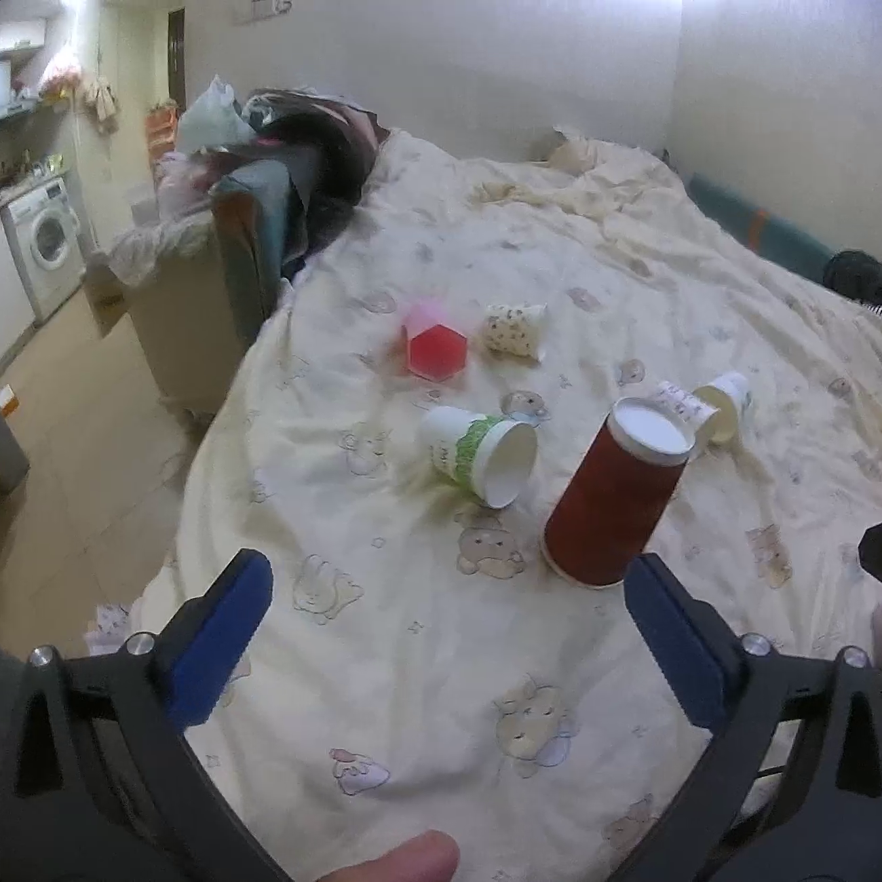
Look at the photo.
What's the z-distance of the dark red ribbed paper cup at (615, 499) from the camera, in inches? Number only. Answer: 9.8
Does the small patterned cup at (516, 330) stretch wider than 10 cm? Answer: no
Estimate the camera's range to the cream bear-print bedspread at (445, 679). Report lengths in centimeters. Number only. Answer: 21.5
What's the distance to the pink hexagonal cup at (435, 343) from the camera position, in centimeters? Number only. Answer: 42.4
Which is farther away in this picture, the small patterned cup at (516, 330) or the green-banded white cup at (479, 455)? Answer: small patterned cup
